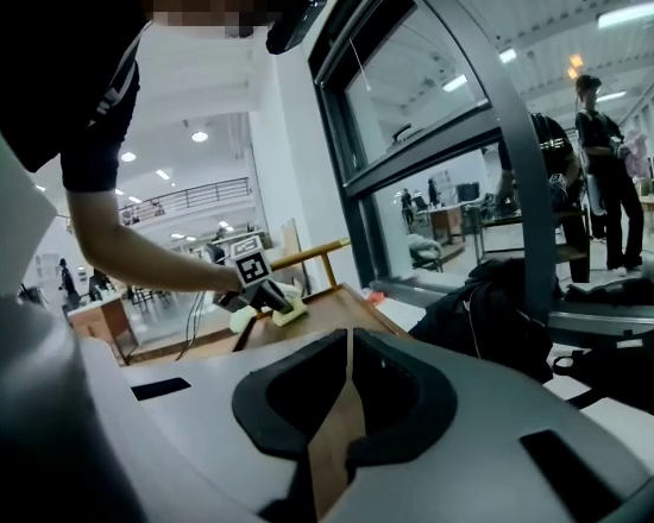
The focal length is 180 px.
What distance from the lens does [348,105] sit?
3.083 ft

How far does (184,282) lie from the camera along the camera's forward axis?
288 mm

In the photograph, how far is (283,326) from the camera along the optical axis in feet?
1.345

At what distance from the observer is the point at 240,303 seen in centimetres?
38.6

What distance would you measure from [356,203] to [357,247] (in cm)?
28.0

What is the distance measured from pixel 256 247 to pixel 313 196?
73.0 centimetres

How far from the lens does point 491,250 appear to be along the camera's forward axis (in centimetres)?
99.5

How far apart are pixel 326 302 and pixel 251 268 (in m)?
0.210

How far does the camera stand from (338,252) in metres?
1.079

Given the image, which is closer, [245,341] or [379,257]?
[245,341]

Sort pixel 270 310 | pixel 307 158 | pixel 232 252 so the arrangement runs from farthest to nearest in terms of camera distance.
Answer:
pixel 307 158, pixel 270 310, pixel 232 252

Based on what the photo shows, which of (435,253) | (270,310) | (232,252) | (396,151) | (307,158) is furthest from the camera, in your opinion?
(435,253)

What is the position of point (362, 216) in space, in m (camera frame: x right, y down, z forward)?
(0.222, -0.284, 1.102)

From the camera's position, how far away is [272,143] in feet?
4.229

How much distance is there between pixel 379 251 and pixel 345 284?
0.729 m

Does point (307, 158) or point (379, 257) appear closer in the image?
point (307, 158)

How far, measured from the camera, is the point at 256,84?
55.55 inches

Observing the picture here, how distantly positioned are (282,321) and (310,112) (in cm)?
120.2

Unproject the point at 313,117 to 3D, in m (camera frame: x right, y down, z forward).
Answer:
(-0.110, -0.912, 0.938)

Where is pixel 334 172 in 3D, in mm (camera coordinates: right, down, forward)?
(40, -544, 1024)

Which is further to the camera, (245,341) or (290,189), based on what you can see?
(290,189)

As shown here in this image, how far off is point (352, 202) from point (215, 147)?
219.32 inches

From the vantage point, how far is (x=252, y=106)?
1.700 metres
